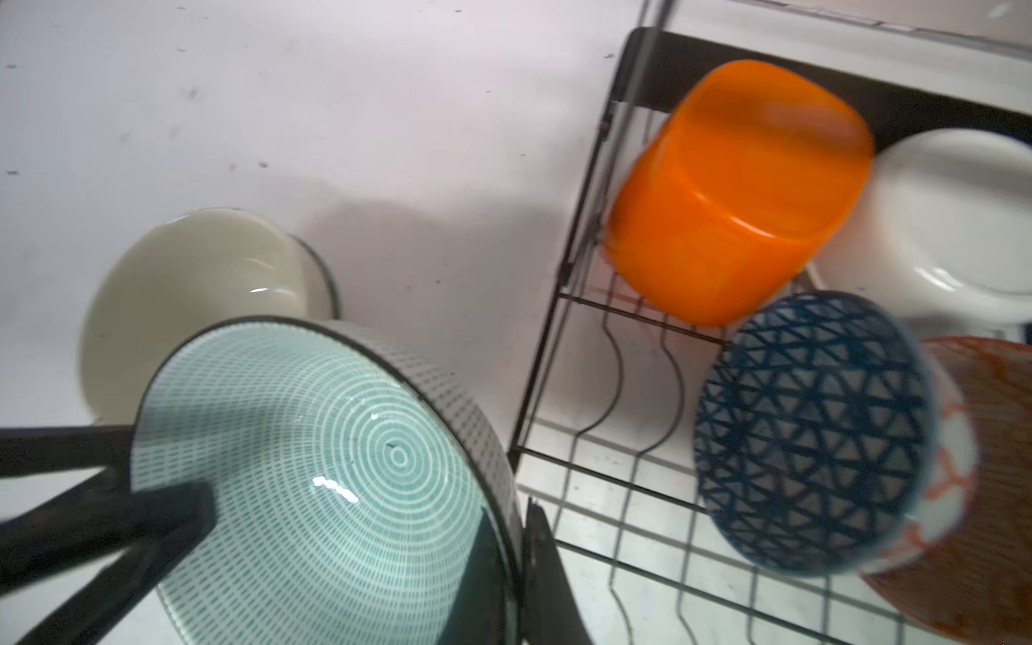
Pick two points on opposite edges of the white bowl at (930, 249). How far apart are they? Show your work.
True span ≈ 9.4 cm
Opposite edges: (919, 134), (919, 325)
Apparent span = 325 - 134 = 191 px
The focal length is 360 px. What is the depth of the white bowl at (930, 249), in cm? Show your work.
Depth = focal length × true span / apparent span = 360 × 9.4 / 191 = 17.7 cm
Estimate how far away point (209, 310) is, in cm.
21.6
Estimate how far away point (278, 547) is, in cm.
12.0
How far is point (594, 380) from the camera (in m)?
0.236
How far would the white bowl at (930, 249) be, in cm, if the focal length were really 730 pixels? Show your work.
Depth = focal length × true span / apparent span = 730 × 9.4 / 191 = 35.9 cm
